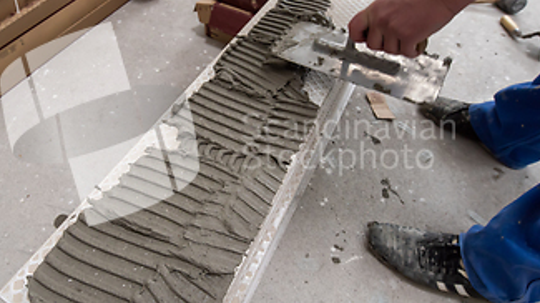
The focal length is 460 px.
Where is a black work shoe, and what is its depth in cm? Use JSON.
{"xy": [421, 257], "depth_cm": 71.4}
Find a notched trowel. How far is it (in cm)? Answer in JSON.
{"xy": [363, 62], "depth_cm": 74.3}
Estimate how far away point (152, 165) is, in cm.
64.1
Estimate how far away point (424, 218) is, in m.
0.801
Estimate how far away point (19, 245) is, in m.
0.772
